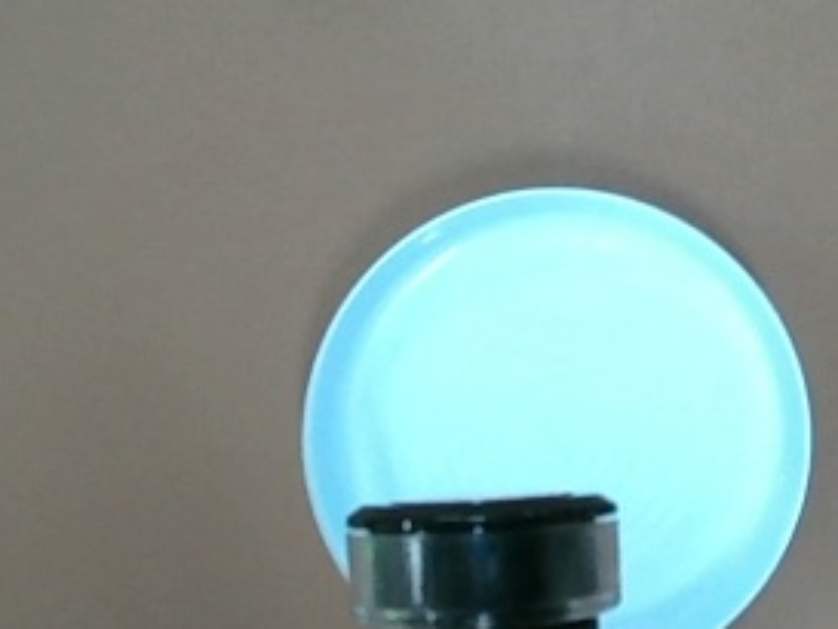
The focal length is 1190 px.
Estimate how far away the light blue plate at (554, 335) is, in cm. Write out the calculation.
Physical size ≈ 18.5 cm
Edge pixels: (336, 318), (799, 515)
Apparent size = √((799 - 336)² + (515 - 318)²) = 503 px
Depth = focal length × physical size / apparent size = 1190 × 18.5 / 503 = 43.8 cm
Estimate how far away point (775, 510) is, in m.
0.445
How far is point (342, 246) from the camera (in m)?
0.446
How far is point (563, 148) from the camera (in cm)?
43.9
